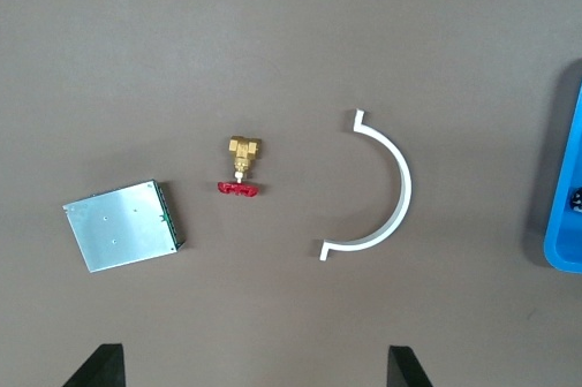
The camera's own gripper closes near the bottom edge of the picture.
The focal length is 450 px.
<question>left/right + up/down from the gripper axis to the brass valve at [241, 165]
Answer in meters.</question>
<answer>Left: 0.043 m and up: 0.073 m.</answer>
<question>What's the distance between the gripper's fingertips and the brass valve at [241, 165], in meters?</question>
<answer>0.413 m.</answer>
